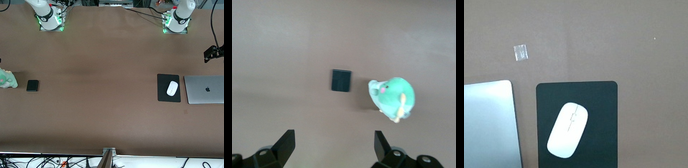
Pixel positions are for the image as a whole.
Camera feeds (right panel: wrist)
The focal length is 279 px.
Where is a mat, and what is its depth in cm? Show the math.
Location: (599, 155)
Endpoints: (537, 133), (617, 131)
Span in pixels = √((617 - 537)² + (133 - 131)²) = 80 px
Real span ≈ 16.1 cm
Depth = focal length · real span / span in pixels = 279 · 16.1 / 80 = 56.1 cm
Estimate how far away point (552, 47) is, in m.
0.550
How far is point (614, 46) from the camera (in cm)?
54.5
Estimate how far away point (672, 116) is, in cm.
55.5
